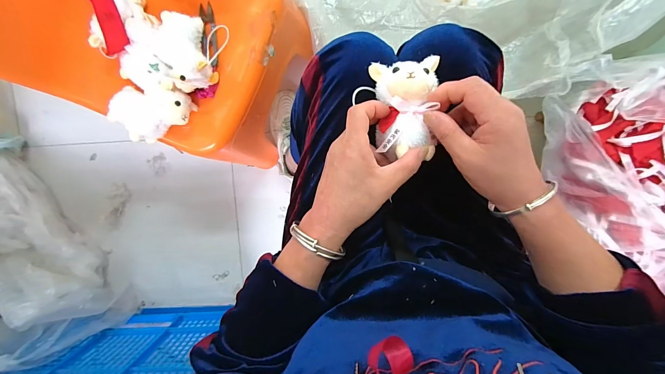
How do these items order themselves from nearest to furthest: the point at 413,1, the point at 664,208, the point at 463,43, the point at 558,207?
the point at 558,207 < the point at 463,43 < the point at 664,208 < the point at 413,1

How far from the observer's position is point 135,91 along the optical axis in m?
0.470

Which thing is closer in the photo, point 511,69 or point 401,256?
point 401,256

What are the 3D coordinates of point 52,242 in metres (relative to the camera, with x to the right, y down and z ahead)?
(-0.686, 0.135, 0.742)

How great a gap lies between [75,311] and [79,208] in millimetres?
290

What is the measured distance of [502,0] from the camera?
1.963 feet

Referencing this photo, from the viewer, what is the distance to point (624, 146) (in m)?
0.493

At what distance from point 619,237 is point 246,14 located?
25.97 inches

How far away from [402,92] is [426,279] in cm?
20.0

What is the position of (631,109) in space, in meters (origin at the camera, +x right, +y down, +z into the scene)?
(0.461, -0.120, 0.468)

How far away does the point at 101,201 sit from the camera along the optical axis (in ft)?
2.881

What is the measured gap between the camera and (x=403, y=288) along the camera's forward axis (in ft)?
1.072

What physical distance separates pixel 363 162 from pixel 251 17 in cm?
34.0

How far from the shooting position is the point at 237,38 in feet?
1.596

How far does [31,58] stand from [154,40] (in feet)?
0.591

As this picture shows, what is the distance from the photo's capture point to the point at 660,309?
0.867 ft

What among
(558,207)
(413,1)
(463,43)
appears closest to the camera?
(558,207)

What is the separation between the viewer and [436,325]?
289 millimetres

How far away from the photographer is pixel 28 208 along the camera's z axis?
2.453ft

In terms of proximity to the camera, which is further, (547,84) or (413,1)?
(413,1)

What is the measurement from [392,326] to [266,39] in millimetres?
444

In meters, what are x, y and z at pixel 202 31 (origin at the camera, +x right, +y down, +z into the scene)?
(-0.207, -0.248, 0.484)

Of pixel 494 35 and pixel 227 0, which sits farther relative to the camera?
pixel 494 35
